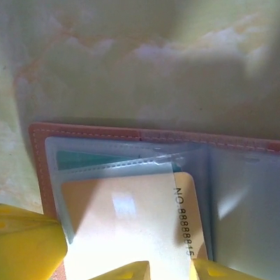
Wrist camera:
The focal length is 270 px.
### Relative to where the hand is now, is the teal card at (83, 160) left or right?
left

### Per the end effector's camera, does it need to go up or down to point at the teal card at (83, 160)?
up

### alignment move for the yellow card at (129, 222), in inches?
left: 0.6in and up: 0.2in

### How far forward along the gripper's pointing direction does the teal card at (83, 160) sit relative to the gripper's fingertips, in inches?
1.3in

